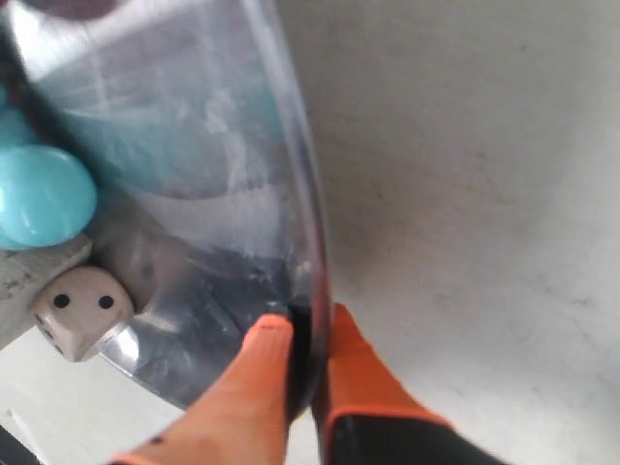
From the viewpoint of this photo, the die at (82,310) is 17.5 centimeters away.
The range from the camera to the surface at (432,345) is 13.1 centimeters.
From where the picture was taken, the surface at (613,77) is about 8.3 centimeters away.
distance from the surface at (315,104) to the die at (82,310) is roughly 12.0 centimeters
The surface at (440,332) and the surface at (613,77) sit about 7.3 centimeters from each other.
